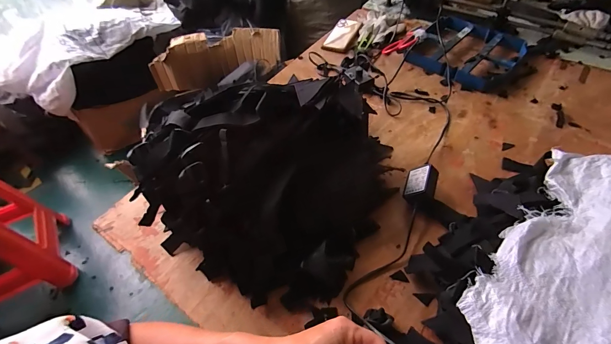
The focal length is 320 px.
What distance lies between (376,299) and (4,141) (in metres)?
1.847

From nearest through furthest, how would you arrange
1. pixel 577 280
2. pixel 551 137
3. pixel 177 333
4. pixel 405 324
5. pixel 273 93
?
pixel 177 333 < pixel 577 280 < pixel 405 324 < pixel 273 93 < pixel 551 137

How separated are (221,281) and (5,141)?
1.630 m

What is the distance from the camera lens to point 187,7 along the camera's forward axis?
1406 mm

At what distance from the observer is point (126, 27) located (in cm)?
136.3

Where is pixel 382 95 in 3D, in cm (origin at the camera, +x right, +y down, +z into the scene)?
(18.3, -18.0, 75.4)

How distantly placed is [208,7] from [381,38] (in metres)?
0.940

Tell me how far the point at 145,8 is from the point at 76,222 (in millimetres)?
1197

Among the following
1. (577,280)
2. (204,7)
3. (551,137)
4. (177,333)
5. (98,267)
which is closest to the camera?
(177,333)

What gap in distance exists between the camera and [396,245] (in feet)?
1.739

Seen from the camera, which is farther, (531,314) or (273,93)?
(273,93)

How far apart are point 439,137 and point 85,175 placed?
1627 mm

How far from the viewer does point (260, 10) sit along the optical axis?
1.506 m

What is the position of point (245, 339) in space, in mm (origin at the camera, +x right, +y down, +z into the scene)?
(-57, 159, 305)

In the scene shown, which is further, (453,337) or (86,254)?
(86,254)

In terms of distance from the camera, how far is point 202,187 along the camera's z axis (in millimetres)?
443

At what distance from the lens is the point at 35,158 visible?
154.3 cm

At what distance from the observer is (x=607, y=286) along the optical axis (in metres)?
0.357

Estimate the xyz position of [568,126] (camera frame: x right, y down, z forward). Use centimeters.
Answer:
(54.7, -9.5, 66.6)

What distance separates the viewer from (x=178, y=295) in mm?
496

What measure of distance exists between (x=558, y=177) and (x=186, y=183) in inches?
22.75

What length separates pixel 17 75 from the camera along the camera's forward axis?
4.452 feet

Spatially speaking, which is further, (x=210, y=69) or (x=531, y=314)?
(x=210, y=69)
